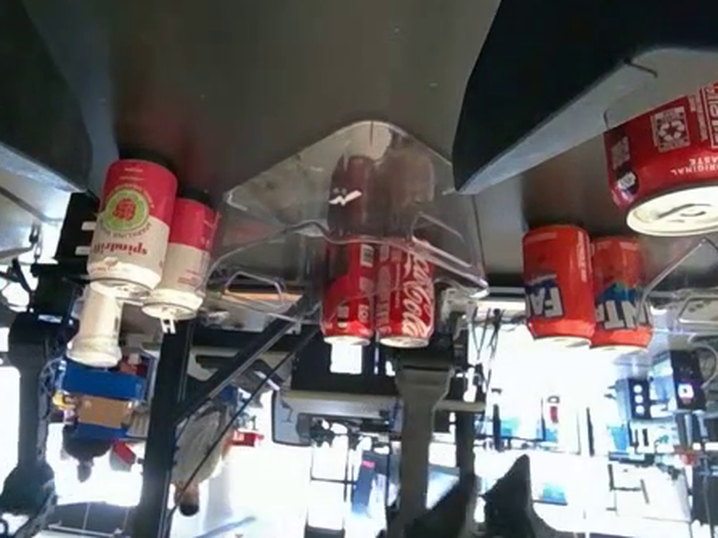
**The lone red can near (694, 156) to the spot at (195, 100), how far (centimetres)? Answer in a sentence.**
The distance from the lone red can near (694, 156) to the spot at (195, 100) is 31.2 centimeters.

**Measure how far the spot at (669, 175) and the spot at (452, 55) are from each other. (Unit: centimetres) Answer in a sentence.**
A string stretched from the spot at (669, 175) to the spot at (452, 55) would measure 15.3 centimeters.

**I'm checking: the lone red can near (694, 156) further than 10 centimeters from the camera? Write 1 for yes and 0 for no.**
1

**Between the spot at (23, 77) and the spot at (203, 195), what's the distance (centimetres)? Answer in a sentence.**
The vector from the spot at (23, 77) to the spot at (203, 195) has a length of 47.3 centimeters.

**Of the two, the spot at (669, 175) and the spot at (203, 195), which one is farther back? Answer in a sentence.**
Of the spot at (669, 175) and the spot at (203, 195), the camera is farther from the spot at (203, 195).

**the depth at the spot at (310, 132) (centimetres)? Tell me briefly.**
The spot at (310, 132) sits 41.5 centimeters from the camera.

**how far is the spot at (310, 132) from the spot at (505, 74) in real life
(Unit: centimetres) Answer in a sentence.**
As the crow flies, the spot at (505, 74) to the spot at (310, 132) is 34.5 centimeters.

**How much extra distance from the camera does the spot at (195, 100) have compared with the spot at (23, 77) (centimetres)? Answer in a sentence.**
The extra depth of the spot at (195, 100) over the spot at (23, 77) is 29.9 centimeters.

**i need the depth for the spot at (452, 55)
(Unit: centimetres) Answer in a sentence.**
The spot at (452, 55) appears at a camera distance of 33.5 centimeters.

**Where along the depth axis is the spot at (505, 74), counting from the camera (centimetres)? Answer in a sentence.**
In this image, the depth of the spot at (505, 74) is roughly 8.6 centimeters.

